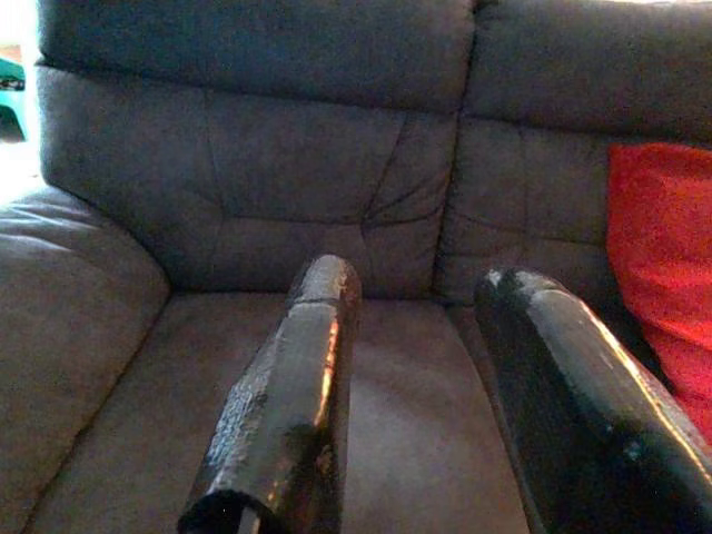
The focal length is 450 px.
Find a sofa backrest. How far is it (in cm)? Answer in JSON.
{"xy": [258, 136], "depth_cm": 67.5}
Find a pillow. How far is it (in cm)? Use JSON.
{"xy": [659, 241], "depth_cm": 69.0}
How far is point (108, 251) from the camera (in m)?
0.623
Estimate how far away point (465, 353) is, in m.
0.670
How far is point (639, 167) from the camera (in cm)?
73.7
